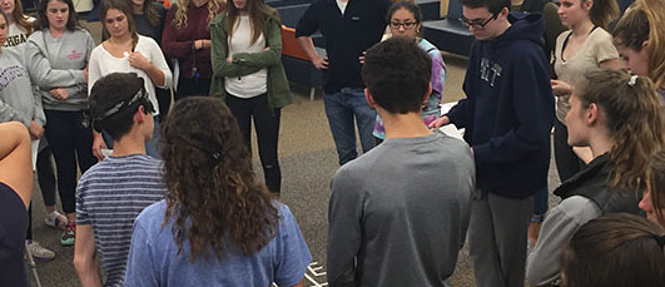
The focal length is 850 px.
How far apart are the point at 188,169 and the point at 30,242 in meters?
3.20

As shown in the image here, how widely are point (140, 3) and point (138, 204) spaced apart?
10.1ft

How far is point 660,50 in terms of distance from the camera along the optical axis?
3.20 m

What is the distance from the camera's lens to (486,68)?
3.29 metres

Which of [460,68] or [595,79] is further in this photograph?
[460,68]

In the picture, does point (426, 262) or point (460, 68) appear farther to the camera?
point (460, 68)

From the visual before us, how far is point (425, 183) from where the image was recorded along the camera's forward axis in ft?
7.73

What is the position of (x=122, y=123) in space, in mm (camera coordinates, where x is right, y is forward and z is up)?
(-628, 2488, 60)

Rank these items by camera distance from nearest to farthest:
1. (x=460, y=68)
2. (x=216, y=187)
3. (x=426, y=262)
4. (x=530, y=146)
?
(x=216, y=187), (x=426, y=262), (x=530, y=146), (x=460, y=68)

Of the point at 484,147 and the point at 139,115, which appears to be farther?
the point at 484,147

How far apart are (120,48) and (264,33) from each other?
906mm

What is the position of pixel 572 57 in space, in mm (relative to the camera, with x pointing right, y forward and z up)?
(1170, 4266, 421)

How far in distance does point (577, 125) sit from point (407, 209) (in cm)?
66

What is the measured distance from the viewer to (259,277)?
7.04ft

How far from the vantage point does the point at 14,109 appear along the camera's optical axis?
442cm

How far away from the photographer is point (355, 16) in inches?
200

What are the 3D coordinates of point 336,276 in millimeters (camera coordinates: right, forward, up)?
(10, 2431, -381)

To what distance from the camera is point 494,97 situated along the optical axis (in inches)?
129

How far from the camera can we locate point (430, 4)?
10.7 m

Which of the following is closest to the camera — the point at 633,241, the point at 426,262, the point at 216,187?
the point at 633,241

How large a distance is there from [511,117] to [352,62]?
1.92 meters

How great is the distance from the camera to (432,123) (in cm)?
373

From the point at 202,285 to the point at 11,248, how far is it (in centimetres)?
53
